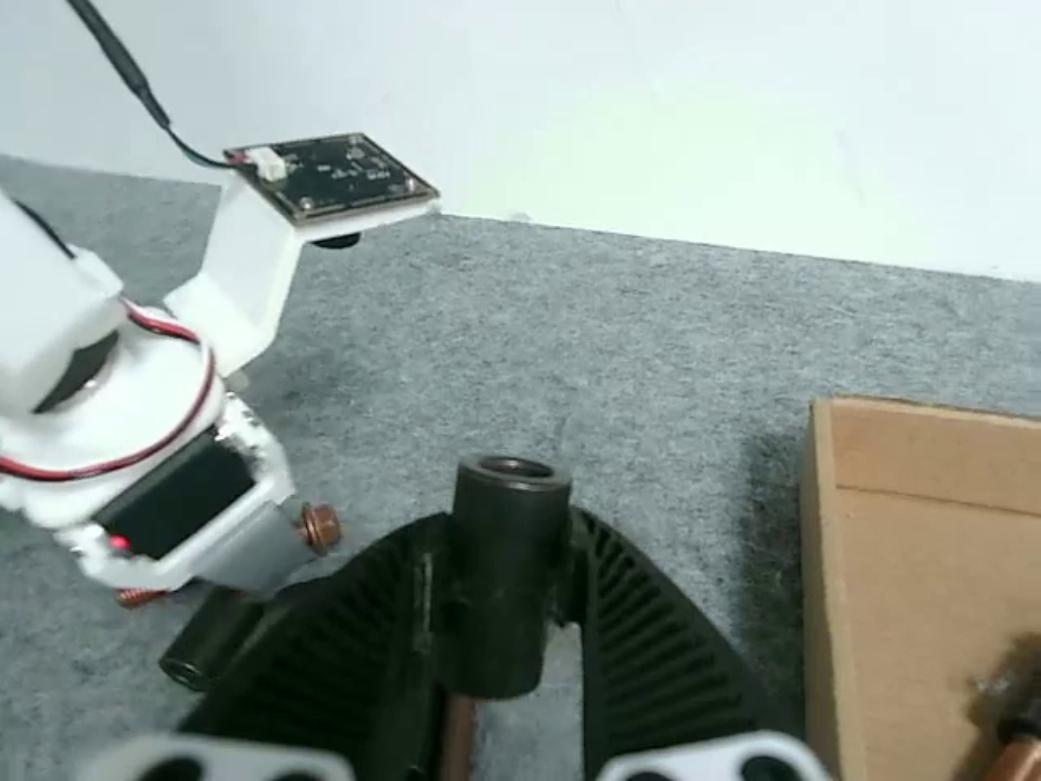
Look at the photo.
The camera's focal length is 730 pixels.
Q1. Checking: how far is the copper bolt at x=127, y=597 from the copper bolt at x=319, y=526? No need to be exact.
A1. Close to 6 cm.

